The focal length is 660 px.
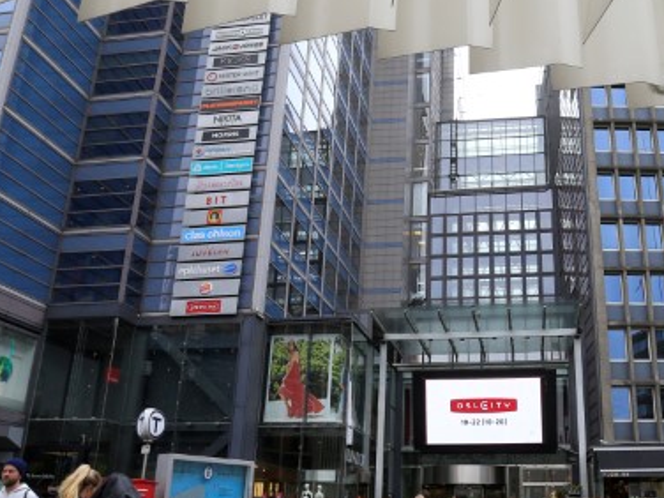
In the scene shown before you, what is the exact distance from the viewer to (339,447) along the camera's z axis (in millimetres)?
29408

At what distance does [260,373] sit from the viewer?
100ft

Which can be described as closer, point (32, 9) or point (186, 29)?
point (186, 29)

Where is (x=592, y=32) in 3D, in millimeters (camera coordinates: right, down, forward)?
(1591, -1311, 3948)

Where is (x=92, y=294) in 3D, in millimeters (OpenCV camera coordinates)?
(-10553, 2251, 32810)

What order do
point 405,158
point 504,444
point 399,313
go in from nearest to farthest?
1. point 504,444
2. point 399,313
3. point 405,158

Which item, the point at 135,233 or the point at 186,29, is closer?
the point at 186,29

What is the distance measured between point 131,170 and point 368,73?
2438 cm

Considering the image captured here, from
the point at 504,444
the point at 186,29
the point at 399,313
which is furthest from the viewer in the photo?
the point at 399,313

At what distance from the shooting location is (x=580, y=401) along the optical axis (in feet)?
88.0

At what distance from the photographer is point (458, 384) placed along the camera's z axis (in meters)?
25.4

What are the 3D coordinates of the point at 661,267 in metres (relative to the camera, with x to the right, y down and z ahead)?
(20.40, 1.08, 38.19)

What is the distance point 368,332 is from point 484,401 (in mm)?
10297

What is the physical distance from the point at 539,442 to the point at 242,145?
19.9 metres

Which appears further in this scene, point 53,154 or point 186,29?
point 53,154

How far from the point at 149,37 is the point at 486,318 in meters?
23.1

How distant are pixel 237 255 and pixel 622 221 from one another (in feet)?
79.0

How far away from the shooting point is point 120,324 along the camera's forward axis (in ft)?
104

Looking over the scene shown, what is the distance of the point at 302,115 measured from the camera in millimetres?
37439

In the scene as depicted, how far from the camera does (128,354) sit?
104 ft

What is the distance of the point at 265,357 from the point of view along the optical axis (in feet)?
102

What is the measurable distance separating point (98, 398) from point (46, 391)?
7.49 feet

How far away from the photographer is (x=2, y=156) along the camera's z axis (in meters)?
31.8
